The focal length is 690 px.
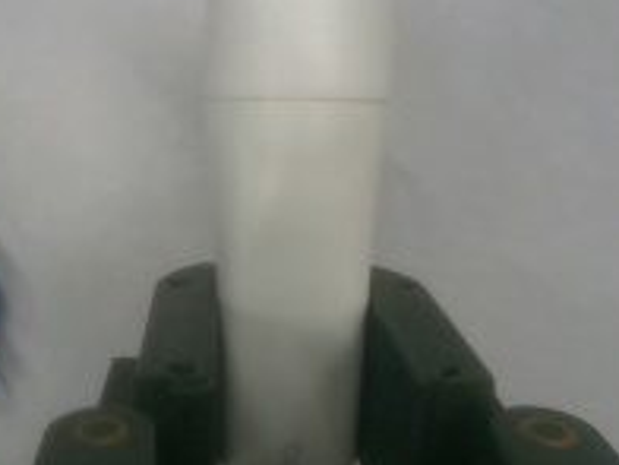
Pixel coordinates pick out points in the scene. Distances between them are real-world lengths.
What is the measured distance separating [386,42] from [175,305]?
0.041m

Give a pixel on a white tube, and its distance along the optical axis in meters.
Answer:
(301,210), 0.080 meters

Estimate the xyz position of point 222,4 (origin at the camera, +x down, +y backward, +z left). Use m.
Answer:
(-0.026, -0.078, 0.010)

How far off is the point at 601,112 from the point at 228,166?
8.6 centimetres

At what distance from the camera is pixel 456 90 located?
13.6cm

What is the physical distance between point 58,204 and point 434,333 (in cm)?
8.2

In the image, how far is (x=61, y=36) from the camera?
0.132 metres

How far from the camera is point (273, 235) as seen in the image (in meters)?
0.081

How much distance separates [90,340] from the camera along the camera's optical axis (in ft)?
0.429

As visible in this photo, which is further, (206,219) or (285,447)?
(206,219)

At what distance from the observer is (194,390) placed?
7.0cm

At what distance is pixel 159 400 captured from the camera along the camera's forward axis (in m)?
0.070

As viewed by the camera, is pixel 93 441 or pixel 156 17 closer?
pixel 93 441

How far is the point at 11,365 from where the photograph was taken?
0.425ft

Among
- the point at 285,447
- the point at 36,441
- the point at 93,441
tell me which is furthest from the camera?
the point at 36,441

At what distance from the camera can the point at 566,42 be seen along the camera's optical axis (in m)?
0.137

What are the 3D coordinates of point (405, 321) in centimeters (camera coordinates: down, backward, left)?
(1.1, -8.4, -1.1)
